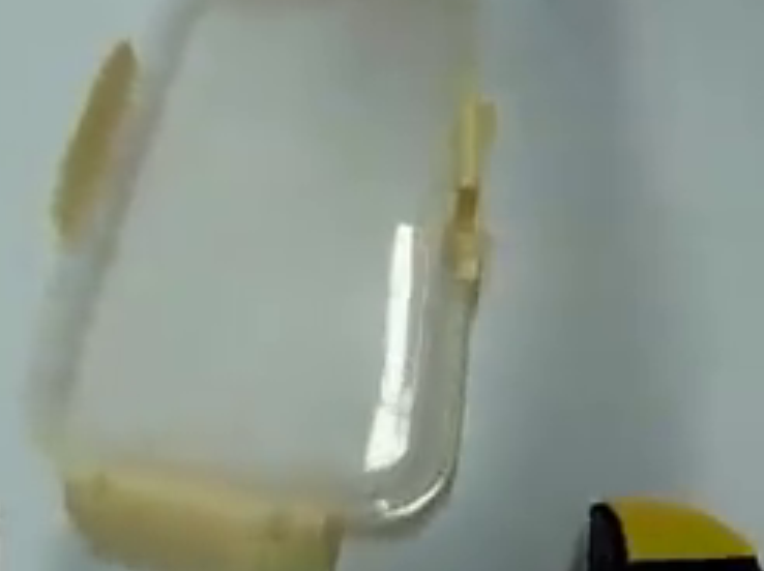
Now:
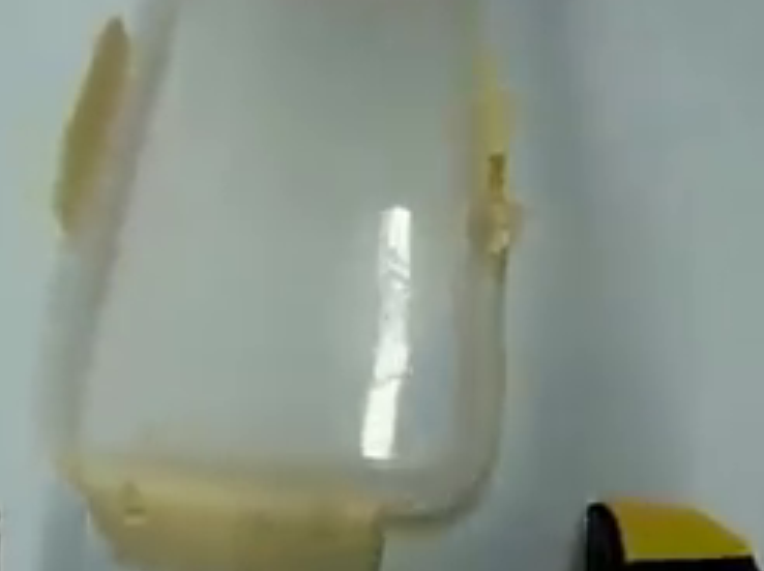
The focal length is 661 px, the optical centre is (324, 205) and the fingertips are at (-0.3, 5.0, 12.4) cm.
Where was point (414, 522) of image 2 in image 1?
[371, 531]
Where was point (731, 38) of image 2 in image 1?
[728, 77]
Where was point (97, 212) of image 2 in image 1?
[96, 217]
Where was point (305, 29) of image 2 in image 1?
[310, 60]
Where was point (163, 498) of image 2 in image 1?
[133, 492]
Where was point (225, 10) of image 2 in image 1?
[236, 37]
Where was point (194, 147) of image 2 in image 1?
[194, 168]
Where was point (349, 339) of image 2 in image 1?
[329, 353]
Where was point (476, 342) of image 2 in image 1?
[442, 362]
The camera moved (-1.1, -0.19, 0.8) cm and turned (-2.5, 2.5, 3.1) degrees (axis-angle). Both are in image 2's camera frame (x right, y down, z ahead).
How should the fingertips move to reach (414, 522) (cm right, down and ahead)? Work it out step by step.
Match in image 1: (371, 531)
Lens distortion: large, but it has little effect on this depth
Without the rotation = (371, 531) rotated by (2.5, -2.5, -3.1) degrees = (358, 493)
Shift in x = 358 − 414 = -56 px
Pixels from centre = 358 − 324 = 34 px
Depth = (focal length × move right − pixels from centre × move ahead) / shift = (661 × (-1.1) − 34 × 0.8) / (-56) = (-727.1 − 27.2) / (-56) = -754.3 / (-56) = 13.5 cm
Right of the camera ≈ 2.0 cm
Down from the camera ≈ 7.1 cm
From the fingertips = (right, down, depth) − fingertips = (2.0, 7.1, 13.5) − (-0.3, 5.0, 12.4) = (2.3, 2.1, 1.1) cm
Between the fingers? no
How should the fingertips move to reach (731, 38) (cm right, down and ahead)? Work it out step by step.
Match in image 1: (728, 77)
Lens distortion: too large to triangulate
Depth ≈ 18.0 cm
Right of the camera ≈ 13.2 cm
Down from the camera ≈ -5.4 cm
From the fingertips = (right, down, depth) − fingertips = (13.2, -5.4, 18.0) − (-0.3, 5.0, 12.4) = (13.5, -10.4, 5.6) cm
Between the fingers? no
